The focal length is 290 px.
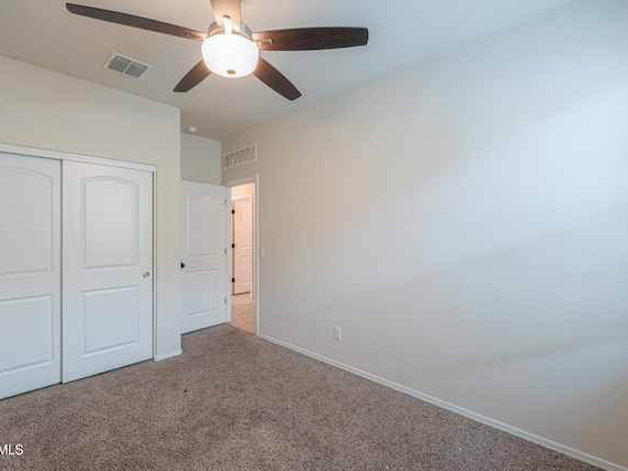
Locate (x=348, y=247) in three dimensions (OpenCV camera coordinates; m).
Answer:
(0.33, 0.11, 2.91)

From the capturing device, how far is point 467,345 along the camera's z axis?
226cm

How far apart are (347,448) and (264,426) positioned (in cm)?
59

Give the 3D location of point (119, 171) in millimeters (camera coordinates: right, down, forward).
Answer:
(-1936, -633, 2827)

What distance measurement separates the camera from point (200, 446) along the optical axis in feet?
6.05

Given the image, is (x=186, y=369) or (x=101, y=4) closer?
(x=101, y=4)

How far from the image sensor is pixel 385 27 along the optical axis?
201 cm

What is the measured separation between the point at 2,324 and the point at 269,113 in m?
3.10

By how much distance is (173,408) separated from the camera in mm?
2215

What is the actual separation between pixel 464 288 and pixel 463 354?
0.50 m

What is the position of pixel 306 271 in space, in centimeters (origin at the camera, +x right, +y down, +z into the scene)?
(-9, 40, 326)

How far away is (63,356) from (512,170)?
3.90 metres

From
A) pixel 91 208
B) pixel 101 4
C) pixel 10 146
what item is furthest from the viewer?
pixel 91 208

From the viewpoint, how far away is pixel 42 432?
1.89 meters

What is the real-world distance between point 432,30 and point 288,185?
1947 millimetres

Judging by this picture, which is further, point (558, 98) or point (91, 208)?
point (91, 208)

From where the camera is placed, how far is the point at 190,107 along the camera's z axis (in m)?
3.14

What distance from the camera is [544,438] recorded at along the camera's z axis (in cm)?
197

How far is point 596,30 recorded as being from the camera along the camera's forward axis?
1.82 m

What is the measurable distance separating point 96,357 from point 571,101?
13.8 feet

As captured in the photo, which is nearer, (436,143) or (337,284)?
(436,143)

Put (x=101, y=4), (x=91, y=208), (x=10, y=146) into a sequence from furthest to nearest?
(x=91, y=208) > (x=10, y=146) > (x=101, y=4)

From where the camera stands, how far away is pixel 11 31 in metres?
1.91
